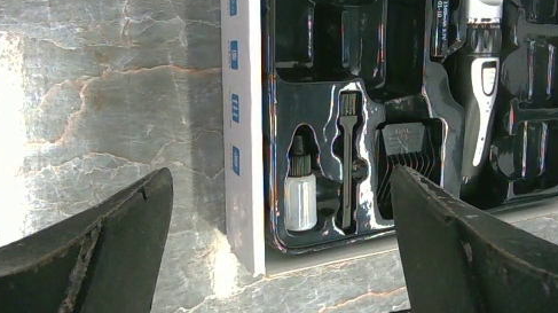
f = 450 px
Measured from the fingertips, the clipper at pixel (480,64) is 8 inches away.
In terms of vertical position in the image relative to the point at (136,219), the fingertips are further up.
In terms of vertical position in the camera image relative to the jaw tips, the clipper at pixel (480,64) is further up.
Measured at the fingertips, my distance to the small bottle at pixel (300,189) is 4 inches.
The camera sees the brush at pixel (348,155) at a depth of 10 inches.
